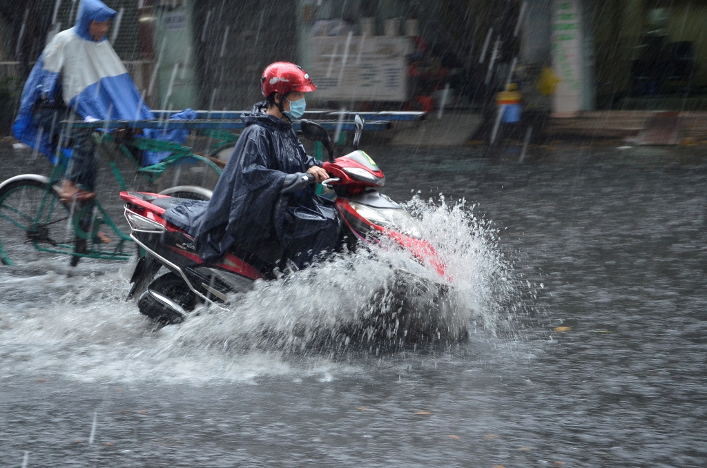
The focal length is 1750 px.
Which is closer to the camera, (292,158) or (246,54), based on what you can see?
(292,158)

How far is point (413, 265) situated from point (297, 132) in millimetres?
2425

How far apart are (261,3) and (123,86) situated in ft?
63.9

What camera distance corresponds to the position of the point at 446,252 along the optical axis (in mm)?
9812

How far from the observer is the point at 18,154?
91.9ft

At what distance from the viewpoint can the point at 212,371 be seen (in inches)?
365

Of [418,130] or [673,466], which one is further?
[418,130]

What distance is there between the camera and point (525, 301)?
11.6m

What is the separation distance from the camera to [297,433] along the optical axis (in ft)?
25.2

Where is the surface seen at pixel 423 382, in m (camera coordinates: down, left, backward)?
(0.75, -0.35, -8.84)

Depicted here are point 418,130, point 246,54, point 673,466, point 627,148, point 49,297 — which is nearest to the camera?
point 673,466

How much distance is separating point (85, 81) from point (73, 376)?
4.39m

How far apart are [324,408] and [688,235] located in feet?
23.7

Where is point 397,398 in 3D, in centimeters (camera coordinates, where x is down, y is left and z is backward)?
(79, -21, -841)

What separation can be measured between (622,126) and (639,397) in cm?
1834

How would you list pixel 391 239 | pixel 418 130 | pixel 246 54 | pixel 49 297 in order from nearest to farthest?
pixel 391 239, pixel 49 297, pixel 418 130, pixel 246 54

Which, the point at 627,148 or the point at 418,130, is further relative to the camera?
the point at 418,130

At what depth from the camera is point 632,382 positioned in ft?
28.6

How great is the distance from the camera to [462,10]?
3003 cm

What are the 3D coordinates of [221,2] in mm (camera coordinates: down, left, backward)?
(-4487, 2548, -33844)

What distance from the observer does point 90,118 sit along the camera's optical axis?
1296cm

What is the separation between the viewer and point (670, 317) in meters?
10.7

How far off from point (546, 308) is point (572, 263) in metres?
2.15
